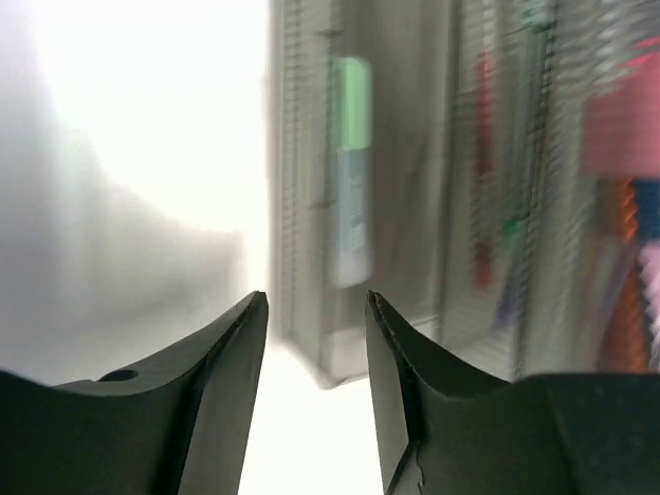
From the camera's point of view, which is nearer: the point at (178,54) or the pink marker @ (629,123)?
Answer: pink marker @ (629,123)
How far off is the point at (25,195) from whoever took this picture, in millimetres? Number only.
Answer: 172
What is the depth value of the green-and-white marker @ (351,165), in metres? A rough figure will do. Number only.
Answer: 0.24
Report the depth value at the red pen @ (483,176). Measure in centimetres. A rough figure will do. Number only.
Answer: 18
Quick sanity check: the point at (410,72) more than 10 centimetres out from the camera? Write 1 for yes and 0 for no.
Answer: 1
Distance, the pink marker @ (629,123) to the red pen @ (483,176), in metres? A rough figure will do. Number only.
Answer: 0.06
